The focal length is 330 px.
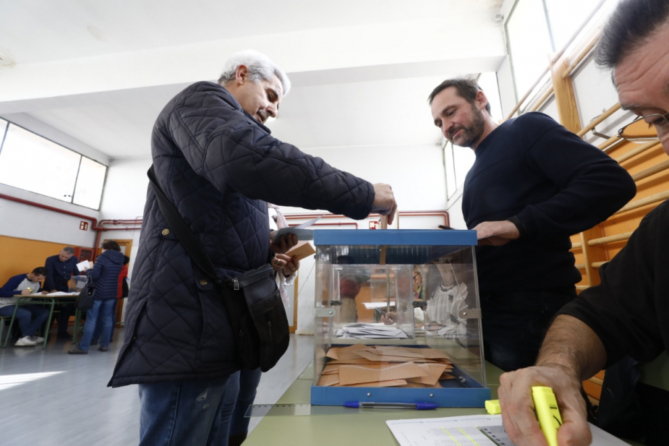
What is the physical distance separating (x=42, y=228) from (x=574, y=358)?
27.5 ft

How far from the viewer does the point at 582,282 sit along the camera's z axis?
83.5 inches

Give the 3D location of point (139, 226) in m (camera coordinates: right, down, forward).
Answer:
(-4.34, 0.08, 7.33)

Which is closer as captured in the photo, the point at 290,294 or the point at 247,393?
the point at 247,393

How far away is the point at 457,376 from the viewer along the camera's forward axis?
684 millimetres

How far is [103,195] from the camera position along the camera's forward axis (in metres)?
7.63

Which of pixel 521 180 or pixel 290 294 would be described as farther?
pixel 290 294

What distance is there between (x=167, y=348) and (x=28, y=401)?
2.72 meters

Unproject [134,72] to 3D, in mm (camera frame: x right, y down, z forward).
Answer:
(-2314, -1737, 3801)

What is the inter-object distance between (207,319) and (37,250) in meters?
7.68

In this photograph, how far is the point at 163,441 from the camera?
2.36 feet

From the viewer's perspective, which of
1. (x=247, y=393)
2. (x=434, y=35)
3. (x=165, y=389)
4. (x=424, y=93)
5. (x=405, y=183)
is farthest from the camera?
(x=405, y=183)

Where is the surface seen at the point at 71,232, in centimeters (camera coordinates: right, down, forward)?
(-559, 21, 699)

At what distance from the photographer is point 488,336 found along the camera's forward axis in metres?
0.91

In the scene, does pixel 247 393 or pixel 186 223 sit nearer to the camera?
pixel 186 223

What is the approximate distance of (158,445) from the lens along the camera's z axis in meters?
0.72

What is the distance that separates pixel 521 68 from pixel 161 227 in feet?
11.0

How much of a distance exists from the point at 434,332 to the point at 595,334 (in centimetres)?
36

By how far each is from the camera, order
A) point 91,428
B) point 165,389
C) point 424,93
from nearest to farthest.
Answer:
point 165,389, point 91,428, point 424,93

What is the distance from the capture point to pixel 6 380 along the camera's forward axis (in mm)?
2861

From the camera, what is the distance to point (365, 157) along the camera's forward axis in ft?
22.5

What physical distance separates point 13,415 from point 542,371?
314 centimetres

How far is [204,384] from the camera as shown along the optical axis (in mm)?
772
